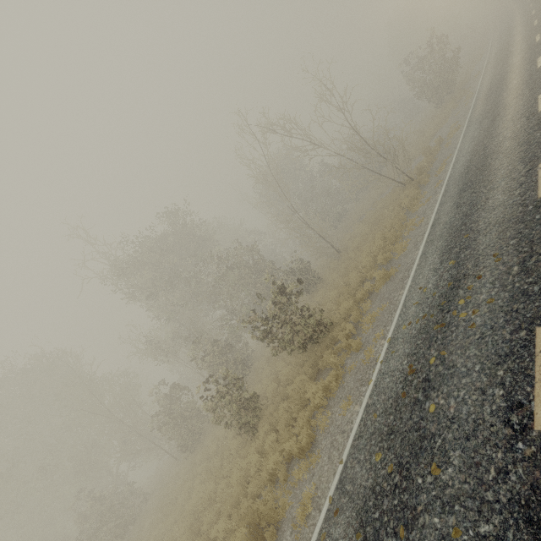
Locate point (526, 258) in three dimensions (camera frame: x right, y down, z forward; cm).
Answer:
(465, -22, 491)

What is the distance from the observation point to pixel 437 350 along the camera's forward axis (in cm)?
532

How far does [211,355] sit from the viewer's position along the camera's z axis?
16.9 m

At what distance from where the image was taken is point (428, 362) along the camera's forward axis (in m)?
5.31

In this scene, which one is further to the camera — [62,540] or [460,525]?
[62,540]

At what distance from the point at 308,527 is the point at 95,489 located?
3115 cm

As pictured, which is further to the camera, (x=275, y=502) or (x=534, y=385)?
(x=275, y=502)

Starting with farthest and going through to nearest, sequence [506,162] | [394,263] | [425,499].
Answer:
[394,263], [506,162], [425,499]

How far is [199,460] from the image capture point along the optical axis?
15828mm

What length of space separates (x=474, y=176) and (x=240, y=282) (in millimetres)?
14625

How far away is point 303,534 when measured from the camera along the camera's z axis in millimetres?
5453

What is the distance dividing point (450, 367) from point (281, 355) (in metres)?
12.3

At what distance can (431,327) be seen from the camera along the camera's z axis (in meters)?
5.95

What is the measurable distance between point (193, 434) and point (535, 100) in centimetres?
2383

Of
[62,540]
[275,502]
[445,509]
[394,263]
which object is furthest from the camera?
[62,540]

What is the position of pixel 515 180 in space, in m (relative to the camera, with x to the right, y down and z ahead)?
(6.27, -2.31, 6.93)

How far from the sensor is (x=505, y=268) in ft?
17.0

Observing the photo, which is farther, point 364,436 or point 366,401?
point 366,401

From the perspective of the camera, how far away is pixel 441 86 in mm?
24625

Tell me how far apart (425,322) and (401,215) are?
932cm

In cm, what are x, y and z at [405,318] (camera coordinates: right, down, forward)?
(359, 127, 721)

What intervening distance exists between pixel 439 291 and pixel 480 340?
2222 mm

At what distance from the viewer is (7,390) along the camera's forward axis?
21.0m
